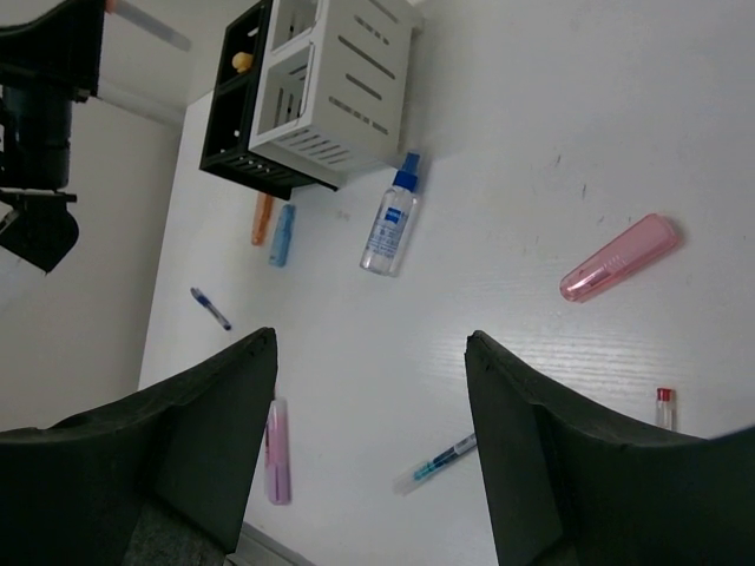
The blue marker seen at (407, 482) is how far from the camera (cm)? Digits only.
42.4
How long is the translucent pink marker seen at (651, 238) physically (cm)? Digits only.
8.6
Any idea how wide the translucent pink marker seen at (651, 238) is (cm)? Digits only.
2.6
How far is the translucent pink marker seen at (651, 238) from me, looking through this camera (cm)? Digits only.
31.1
